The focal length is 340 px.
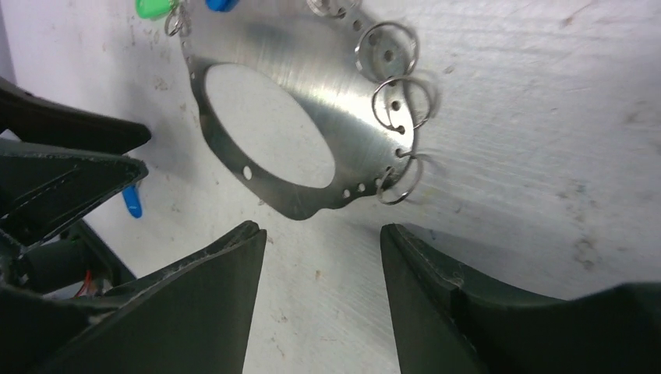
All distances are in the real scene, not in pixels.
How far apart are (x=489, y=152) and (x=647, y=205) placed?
0.045 m

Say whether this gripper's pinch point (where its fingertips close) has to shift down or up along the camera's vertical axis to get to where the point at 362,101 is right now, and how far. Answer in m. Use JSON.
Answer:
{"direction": "up", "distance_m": 0.055}

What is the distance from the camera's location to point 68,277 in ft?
1.427

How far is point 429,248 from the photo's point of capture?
10.7 centimetres

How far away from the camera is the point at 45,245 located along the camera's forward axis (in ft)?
1.418

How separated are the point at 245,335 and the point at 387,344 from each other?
0.257 ft

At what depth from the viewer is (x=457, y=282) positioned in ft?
0.259

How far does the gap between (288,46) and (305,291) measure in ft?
0.443

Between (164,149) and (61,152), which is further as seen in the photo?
(164,149)

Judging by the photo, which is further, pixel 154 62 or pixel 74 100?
pixel 74 100

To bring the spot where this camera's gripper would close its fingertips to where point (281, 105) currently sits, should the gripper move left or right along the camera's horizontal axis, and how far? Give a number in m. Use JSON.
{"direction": "left", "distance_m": 0.021}

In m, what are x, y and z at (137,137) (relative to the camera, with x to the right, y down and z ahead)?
(-0.153, -0.039, 0.270)

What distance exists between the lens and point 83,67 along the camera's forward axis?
1.132 feet

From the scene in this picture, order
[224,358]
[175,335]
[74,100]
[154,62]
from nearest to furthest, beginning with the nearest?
[175,335]
[224,358]
[154,62]
[74,100]

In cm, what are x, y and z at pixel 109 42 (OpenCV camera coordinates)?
(-19.1, -12.6, 29.3)

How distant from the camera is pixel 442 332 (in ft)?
0.242

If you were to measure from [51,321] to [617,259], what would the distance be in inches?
5.42

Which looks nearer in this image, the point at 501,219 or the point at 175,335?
the point at 175,335

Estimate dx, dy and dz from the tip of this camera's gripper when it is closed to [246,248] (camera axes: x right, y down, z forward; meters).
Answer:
(-0.026, 0.004, -0.027)

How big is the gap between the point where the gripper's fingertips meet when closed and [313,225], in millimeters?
33

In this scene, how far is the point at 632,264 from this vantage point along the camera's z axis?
0.330 feet

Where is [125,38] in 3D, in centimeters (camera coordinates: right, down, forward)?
(-16.6, -12.1, 27.3)

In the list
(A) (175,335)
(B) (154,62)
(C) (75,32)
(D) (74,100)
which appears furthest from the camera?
(D) (74,100)

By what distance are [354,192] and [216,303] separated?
0.087 m

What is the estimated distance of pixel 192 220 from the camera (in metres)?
0.266

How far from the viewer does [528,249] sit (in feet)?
0.388

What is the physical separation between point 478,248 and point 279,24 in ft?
0.454
